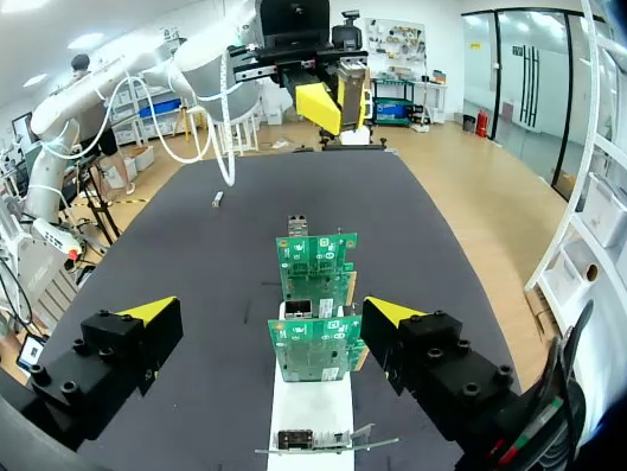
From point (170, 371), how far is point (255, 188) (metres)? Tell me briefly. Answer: Approximately 0.442 m.
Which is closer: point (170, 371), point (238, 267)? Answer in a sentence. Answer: Point (170, 371) is closer to the camera.
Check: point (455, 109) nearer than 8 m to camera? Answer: Yes.
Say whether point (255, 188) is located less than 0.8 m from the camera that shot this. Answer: Yes.
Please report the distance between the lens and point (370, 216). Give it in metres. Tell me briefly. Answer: Looks like 0.466 m.
